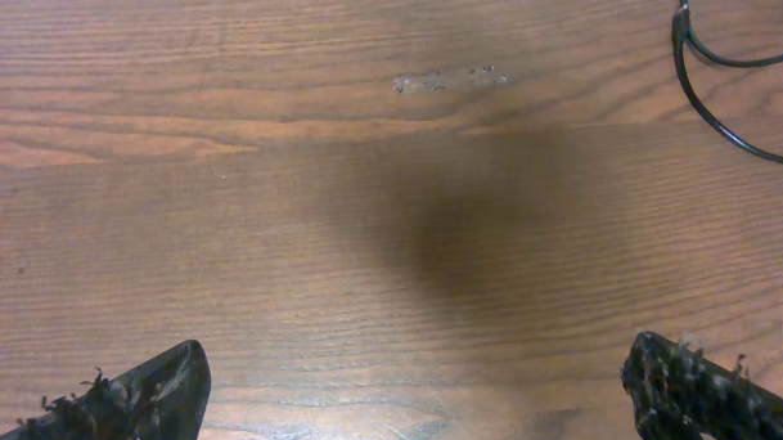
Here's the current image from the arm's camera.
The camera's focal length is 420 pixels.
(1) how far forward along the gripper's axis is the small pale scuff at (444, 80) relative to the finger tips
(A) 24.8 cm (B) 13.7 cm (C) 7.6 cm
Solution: A
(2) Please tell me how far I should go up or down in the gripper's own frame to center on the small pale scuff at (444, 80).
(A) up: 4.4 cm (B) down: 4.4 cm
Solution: A
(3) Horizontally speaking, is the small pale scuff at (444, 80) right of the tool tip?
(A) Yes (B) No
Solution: A
